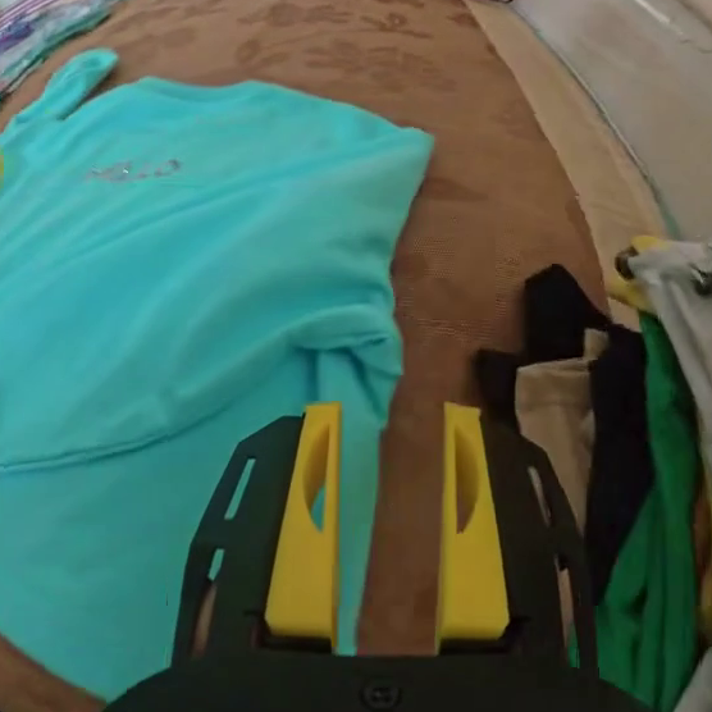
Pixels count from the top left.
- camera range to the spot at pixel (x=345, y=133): 319 mm
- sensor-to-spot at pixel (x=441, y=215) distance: 296 mm
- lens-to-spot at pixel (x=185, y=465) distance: 195 mm
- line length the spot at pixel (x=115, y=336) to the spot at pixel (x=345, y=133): 268 mm
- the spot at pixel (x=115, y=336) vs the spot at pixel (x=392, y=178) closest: The spot at pixel (x=115, y=336)
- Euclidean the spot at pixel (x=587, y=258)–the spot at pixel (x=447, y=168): 157 mm
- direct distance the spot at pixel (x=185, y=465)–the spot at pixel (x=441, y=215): 273 mm
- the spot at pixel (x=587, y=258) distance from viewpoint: 293 mm
